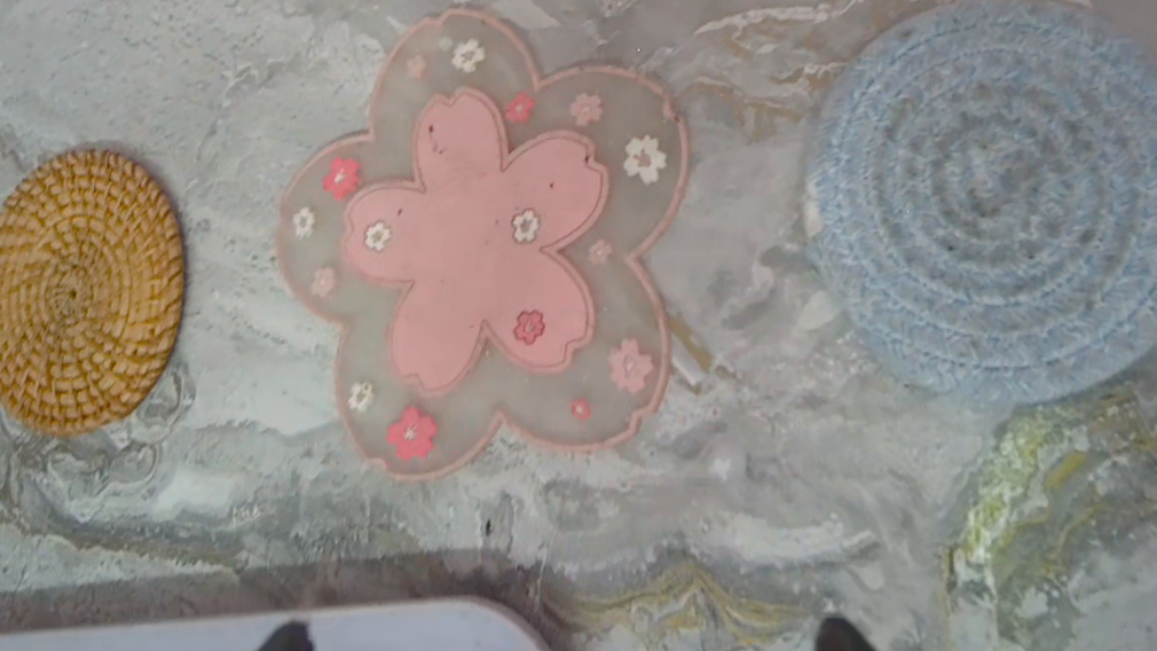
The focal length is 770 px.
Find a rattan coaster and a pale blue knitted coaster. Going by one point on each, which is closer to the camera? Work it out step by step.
Rattan coaster: pixel (81, 266), depth: about 31.4 cm
Pale blue knitted coaster: pixel (1013, 190), depth: about 22.3 cm
Comparison: 22.3 < 31.4
Answer: pale blue knitted coaster
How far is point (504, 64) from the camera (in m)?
0.275
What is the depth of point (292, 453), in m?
0.281
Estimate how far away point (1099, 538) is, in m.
0.208
